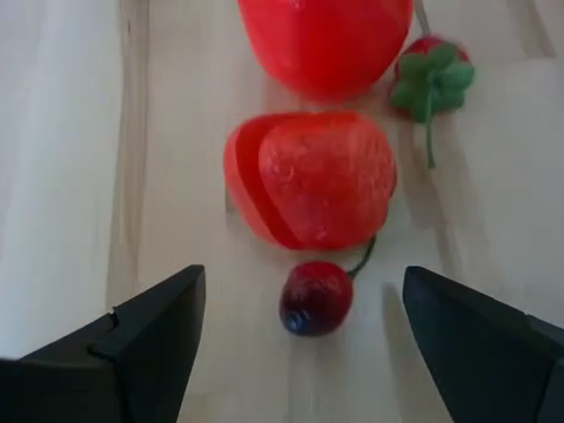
<question>Can you tell how far the dark little cherry at 316,297 is from the camera?</question>
<answer>about 10.5 cm</answer>
<question>Which has the lower depth value, the spot at 172,53 or the spot at 52,215?</question>
<answer>the spot at 52,215</answer>
<question>Which is closest to the camera between the small strawberry at 431,78 and the spot at 76,128?</question>
<answer>the small strawberry at 431,78</answer>
<question>Depth reading at the spot at 502,94?</question>
<answer>about 14.7 cm</answer>
<question>How far back from the lens is the spot at 114,112?</question>
<answer>about 16.1 cm</answer>
<question>How far is it from the small strawberry at 431,78 over to the dark little cherry at 316,297?</question>
<answer>about 8.7 cm</answer>
<question>Give me the depth of the spot at 309,241.</question>
<answer>about 11.3 cm</answer>
<question>What's the z-distance of the spot at 370,212 from the camera?</question>
<answer>about 11.1 cm</answer>
